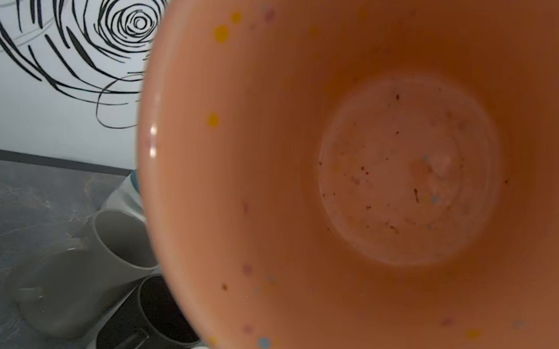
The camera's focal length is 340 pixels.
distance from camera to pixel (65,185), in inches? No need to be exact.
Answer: It's roughly 23 inches from the lens.
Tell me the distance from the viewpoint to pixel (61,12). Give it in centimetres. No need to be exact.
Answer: I'd say 50 centimetres.
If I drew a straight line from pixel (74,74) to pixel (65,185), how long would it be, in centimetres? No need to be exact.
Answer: approx 15 centimetres
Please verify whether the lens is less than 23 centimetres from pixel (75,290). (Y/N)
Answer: N
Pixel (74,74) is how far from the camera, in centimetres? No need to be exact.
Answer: The camera is 57 centimetres from pixel (74,74).
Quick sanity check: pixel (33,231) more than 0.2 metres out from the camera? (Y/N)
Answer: Y
